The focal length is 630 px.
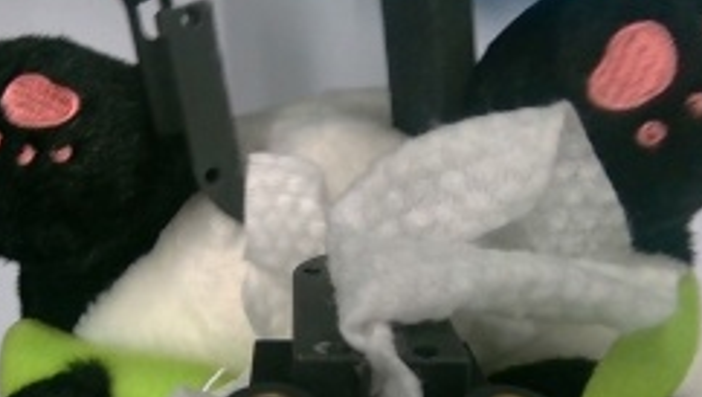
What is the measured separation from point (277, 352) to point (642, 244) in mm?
52

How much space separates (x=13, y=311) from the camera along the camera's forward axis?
0.19 meters

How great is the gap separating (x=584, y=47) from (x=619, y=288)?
39 mm

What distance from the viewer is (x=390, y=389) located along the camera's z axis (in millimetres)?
78

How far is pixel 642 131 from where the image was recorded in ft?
0.33

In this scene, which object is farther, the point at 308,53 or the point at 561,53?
the point at 308,53

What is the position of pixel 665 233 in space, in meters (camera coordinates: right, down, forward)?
(0.042, 0.005, 0.088)

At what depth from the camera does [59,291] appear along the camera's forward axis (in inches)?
4.48

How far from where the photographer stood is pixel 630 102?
0.329ft

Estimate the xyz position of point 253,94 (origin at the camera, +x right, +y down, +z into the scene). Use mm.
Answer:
(-37, -39, 239)

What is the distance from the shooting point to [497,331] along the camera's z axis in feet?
0.30

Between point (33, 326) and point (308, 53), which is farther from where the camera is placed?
point (308, 53)

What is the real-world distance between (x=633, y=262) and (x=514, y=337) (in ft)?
0.06

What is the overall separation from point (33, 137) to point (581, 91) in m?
0.09

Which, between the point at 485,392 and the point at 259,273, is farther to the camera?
the point at 259,273

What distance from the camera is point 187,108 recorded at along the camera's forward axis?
0.349ft

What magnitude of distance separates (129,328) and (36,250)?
0.88 inches

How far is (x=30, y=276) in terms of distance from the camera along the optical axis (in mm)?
113

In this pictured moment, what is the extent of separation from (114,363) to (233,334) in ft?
0.10

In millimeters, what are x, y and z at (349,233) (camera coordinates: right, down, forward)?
(0, 5, 92)

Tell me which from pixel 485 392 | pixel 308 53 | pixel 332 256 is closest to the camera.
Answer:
pixel 485 392

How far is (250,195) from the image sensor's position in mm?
100

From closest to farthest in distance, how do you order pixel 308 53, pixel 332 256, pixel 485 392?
pixel 485 392, pixel 332 256, pixel 308 53
